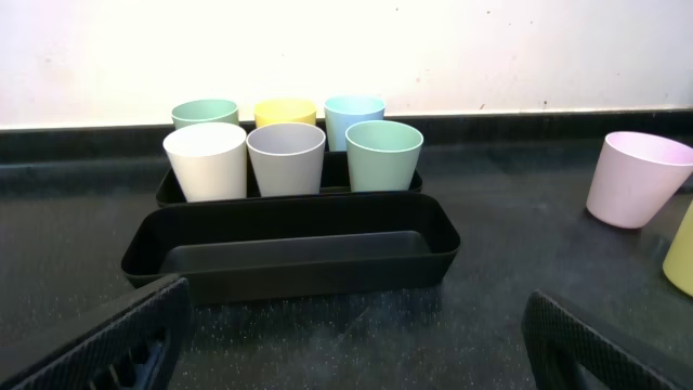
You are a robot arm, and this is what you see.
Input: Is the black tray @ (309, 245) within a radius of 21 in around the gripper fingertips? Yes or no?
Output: yes
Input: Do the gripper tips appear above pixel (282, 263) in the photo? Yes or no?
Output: no
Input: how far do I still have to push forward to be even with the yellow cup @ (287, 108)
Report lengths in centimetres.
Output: 35.2
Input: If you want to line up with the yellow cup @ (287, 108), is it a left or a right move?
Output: left
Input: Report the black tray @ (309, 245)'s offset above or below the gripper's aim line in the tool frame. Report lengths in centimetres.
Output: 11.5 down
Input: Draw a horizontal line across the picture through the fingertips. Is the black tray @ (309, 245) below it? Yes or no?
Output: no
